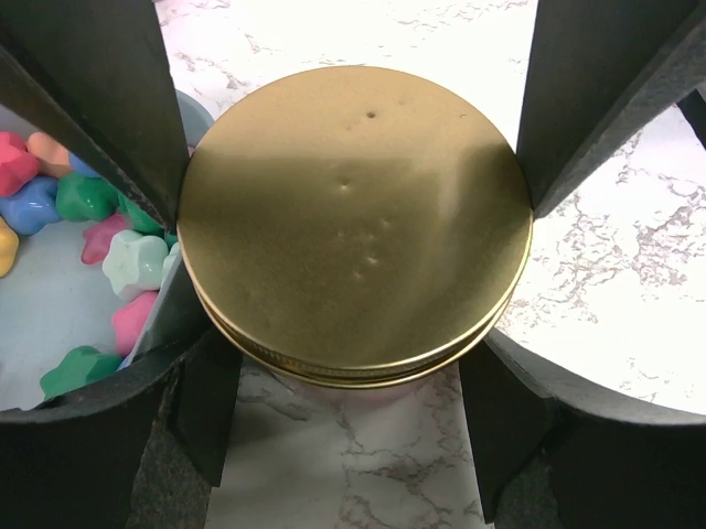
In terms of distance to the camera, between pixel x=524, y=123 and pixel x=614, y=411 the larger belongs to pixel x=524, y=123.
Measured from the camera, pixel x=471, y=252 is 9 cm away.
Of the two, pixel x=70, y=497 and pixel x=524, y=196, the one nearest the camera is pixel x=70, y=497.
In this image, the depth of pixel x=159, y=493 is roughly 8 cm.
The depth at pixel x=555, y=315 is 16 cm.
The estimated distance from pixel x=524, y=123 to pixel x=471, y=252 is 3 cm.
